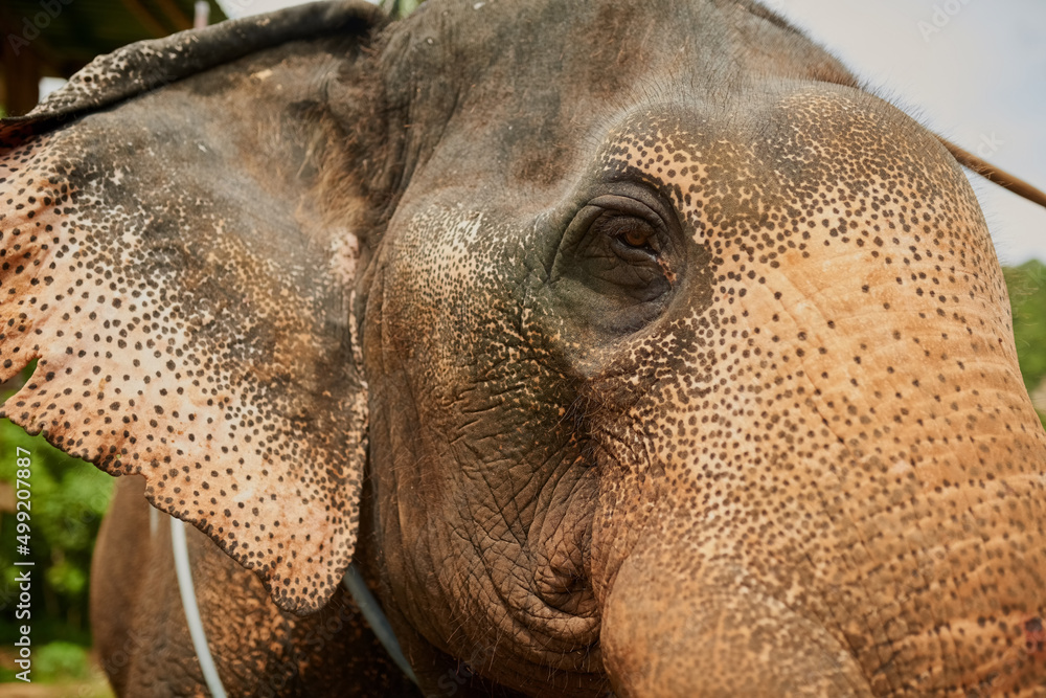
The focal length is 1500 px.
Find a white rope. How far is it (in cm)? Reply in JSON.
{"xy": [376, 618], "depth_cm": 200.7}
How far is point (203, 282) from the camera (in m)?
1.828
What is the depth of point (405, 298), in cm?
183.1
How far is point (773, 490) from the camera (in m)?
1.502
